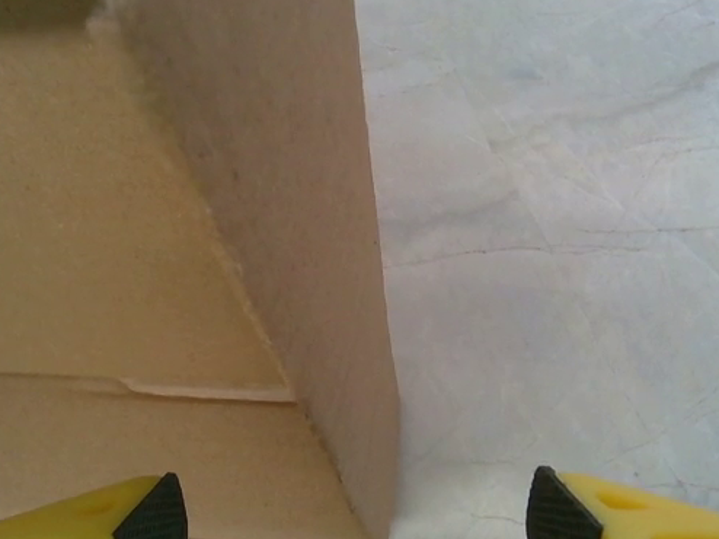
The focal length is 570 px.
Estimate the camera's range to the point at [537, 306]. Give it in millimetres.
Its depth is about 194 mm.
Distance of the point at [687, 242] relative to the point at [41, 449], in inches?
Looks like 9.3 in.
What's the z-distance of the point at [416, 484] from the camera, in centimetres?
It's roughly 17.8 cm from the lens.
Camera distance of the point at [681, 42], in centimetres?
Roughly 22.4 cm from the viewpoint.
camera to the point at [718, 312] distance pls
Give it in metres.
Close to 0.186 m.
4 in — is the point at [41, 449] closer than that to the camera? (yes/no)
No
